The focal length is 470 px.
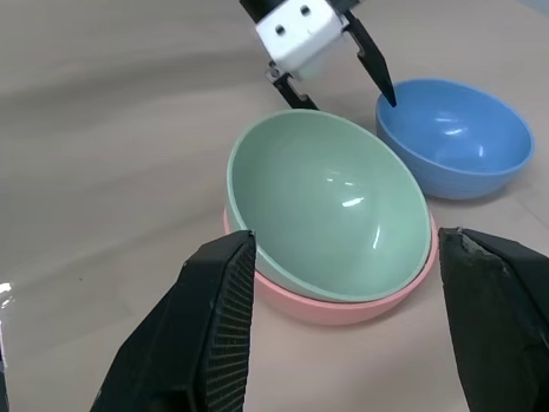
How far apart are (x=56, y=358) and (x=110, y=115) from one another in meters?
0.224

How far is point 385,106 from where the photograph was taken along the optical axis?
1.292ft

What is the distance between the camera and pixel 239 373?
0.079 metres

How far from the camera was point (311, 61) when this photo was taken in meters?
0.328

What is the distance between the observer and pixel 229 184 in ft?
0.850

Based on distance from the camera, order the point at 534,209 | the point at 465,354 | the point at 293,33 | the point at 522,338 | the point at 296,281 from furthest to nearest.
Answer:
the point at 534,209 → the point at 293,33 → the point at 296,281 → the point at 465,354 → the point at 522,338

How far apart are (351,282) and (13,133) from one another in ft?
0.999

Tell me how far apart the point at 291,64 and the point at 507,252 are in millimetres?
271

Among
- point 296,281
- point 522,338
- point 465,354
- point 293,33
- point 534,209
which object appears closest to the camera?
point 522,338

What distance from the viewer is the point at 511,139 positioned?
39.7 centimetres

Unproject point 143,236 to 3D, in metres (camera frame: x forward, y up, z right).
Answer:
(0.340, -0.022, -0.094)

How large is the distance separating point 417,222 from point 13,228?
27.9 centimetres

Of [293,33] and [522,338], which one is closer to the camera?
[522,338]

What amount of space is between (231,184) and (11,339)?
0.160 meters

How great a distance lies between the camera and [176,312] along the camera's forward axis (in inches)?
2.69

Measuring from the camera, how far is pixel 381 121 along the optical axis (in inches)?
14.47

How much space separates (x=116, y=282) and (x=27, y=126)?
182 millimetres

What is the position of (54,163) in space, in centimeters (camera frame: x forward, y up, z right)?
(37.8, 3.4, -17.5)

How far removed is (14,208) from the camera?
347 mm

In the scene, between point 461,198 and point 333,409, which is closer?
point 333,409

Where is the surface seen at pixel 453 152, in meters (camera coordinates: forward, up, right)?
(0.428, 0.051, 0.170)

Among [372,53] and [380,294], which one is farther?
[372,53]

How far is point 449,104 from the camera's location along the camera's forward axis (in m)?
0.429
